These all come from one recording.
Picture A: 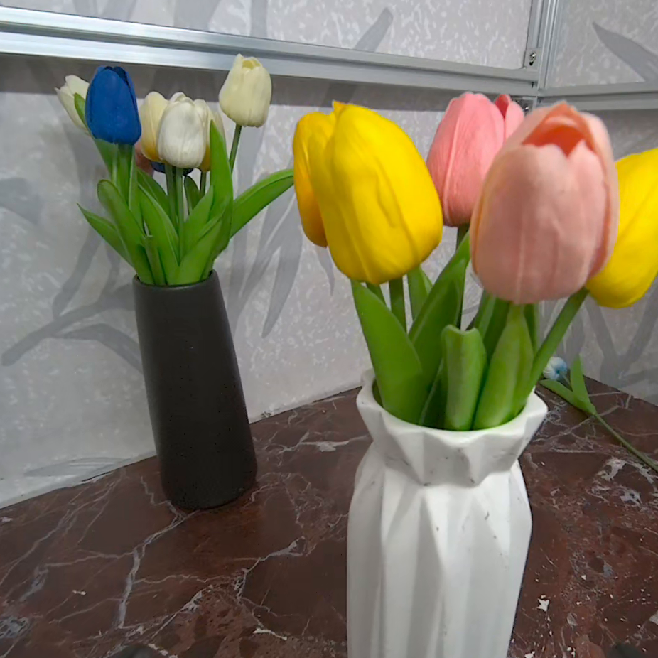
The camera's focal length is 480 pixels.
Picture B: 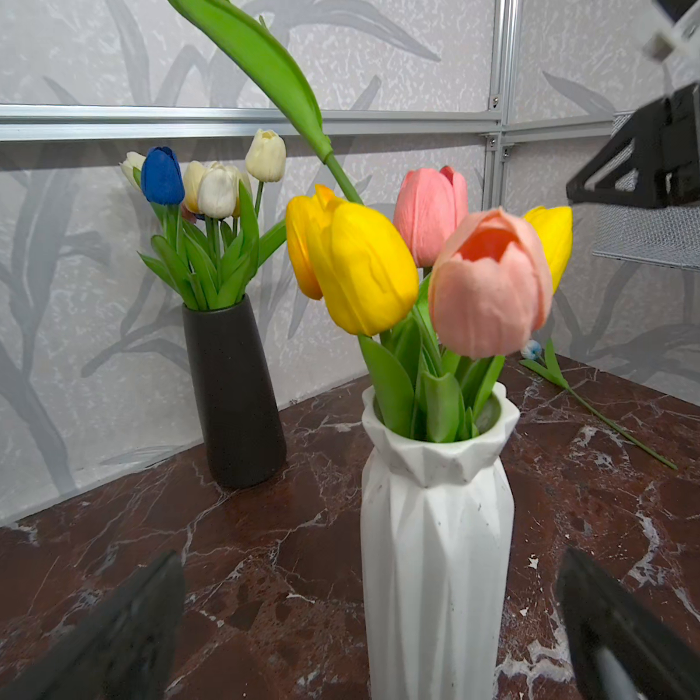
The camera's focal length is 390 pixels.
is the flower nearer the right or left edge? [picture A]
Right
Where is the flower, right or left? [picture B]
Right
